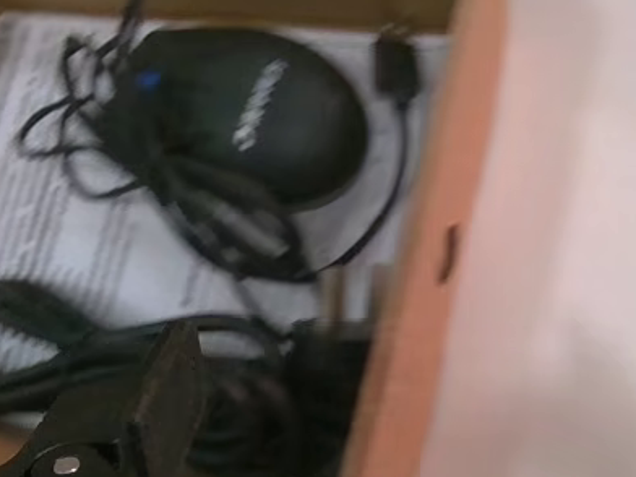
**Question:** If you stretched a string from the point at (169,430) straight to the point at (224,429), how long would it be? Tell me briefly.
**Answer:** 3.7 inches

**Question:** What's the spatial distance between the point at (615,229) and the point at (459,403)? Tell me briefly.
**Answer:** 2.9 inches

**Question:** How far into the scene is the point at (615,229), counting from the camera? Tell me briefly.
**Answer:** Looks like 8.5 inches.

**Question:** how far away is the point at (111,348) from the point at (289,86)
Tell me briefly.
**Answer:** Around 4.2 inches, point to point.

**Question:** At what distance from the camera does the point at (224,429) appear? Tell me briefly.
**Answer:** Somewhere near 8.5 inches.

**Question:** How far away from the viewer does the point at (604,179) sit? Tell me briefly.
**Answer:** 8.7 inches from the camera.

**Question:** Determine whether the point at (289,86) or the point at (169,430) is closer to the camera. Answer in a sentence.
**Answer:** The point at (169,430) is closest.

